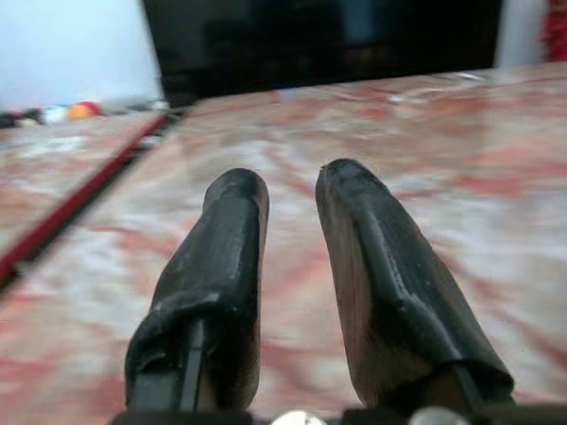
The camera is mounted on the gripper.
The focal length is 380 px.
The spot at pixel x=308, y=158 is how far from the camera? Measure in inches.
About 18.3 inches from the camera.

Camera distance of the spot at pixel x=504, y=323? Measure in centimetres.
Its depth is about 20.7 centimetres.

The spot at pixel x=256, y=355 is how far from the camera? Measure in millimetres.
I'd say 72 millimetres.

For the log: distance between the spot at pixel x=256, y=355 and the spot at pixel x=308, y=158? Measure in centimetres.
approx 40.5 centimetres

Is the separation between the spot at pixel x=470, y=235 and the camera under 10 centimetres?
no

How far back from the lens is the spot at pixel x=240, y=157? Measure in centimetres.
Its depth is about 50.1 centimetres.

